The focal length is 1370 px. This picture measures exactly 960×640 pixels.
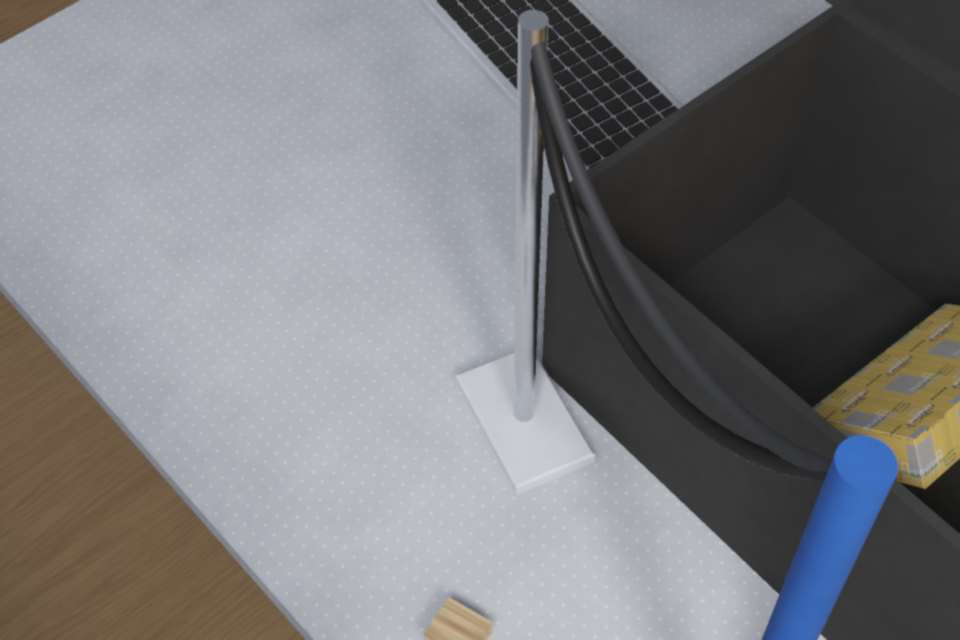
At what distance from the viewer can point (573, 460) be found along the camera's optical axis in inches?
42.07

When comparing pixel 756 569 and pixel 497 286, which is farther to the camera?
pixel 497 286

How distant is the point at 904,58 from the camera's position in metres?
1.03

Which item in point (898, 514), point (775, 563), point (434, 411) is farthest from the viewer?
point (434, 411)

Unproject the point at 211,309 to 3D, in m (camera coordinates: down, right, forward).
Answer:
(-0.009, -0.230, 1.176)

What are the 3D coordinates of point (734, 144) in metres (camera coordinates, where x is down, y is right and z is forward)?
(-0.139, 0.202, 1.088)

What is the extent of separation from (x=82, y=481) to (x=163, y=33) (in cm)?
71.2

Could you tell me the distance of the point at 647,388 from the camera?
3.285 ft

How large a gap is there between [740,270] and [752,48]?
0.28m

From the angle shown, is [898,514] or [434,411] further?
[434,411]

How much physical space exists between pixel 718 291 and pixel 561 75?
0.915 ft

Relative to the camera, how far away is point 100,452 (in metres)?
1.86

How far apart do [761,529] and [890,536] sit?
0.472 feet

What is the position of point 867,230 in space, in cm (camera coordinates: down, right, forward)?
(-7.7, 33.2, 117.6)

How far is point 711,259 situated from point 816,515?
1.981 ft

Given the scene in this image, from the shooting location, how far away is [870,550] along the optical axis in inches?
34.53

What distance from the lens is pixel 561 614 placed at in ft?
3.32

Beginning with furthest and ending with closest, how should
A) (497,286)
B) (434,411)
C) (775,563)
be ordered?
(497,286) > (434,411) > (775,563)

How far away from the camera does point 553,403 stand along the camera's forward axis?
1099 mm

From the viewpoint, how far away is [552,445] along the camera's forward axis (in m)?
1.08

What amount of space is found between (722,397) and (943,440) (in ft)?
1.00

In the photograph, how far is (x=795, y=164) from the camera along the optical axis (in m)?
1.20

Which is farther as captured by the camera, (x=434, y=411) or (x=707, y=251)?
(x=707, y=251)
